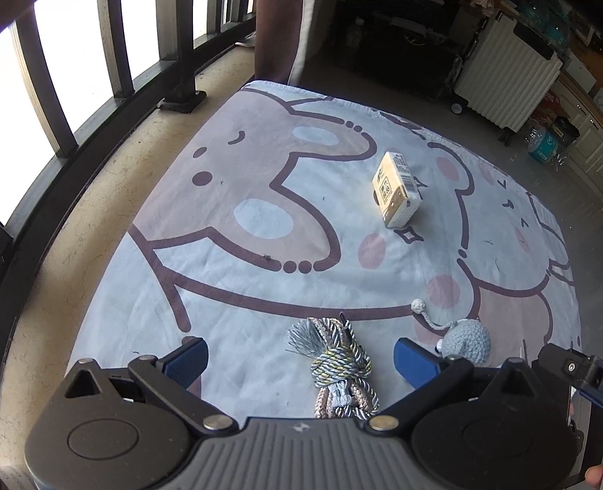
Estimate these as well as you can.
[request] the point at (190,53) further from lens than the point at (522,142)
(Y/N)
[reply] N
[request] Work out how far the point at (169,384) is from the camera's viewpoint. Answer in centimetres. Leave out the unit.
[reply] 8
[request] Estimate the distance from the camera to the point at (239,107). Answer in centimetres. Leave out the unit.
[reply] 37
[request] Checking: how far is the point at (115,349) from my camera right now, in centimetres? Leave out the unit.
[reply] 21
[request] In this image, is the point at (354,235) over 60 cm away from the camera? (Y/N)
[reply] N
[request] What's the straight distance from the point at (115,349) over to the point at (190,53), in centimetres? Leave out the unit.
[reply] 49
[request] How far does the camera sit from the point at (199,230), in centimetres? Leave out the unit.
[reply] 27
